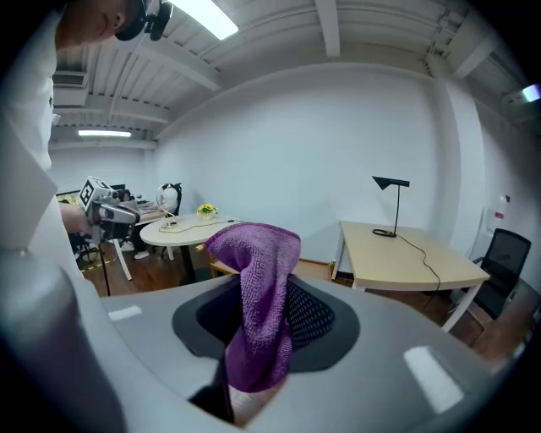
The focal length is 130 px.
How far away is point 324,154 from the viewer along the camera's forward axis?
1.20 m

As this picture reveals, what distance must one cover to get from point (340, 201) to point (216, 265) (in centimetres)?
124.5

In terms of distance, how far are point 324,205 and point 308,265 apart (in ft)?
2.69

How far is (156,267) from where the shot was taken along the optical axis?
53.63 inches

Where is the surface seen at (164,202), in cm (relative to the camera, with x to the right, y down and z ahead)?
(-166.7, -16.7, 165.5)

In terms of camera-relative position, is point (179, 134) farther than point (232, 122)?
Yes

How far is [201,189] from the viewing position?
2090 millimetres

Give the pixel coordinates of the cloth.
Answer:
[259, 313]

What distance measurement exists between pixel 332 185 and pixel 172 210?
7.574 feet

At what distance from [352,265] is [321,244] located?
90.3cm

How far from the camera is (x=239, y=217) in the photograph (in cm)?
182.5

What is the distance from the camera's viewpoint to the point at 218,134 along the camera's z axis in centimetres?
171.6

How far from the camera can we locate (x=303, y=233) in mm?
1467

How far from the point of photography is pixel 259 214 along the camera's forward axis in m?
1.67

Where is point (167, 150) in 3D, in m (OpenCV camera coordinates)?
(-2.579, -1.585, 2.482)

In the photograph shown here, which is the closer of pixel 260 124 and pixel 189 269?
pixel 189 269

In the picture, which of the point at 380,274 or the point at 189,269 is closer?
the point at 380,274

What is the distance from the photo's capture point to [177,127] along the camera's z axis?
2167mm
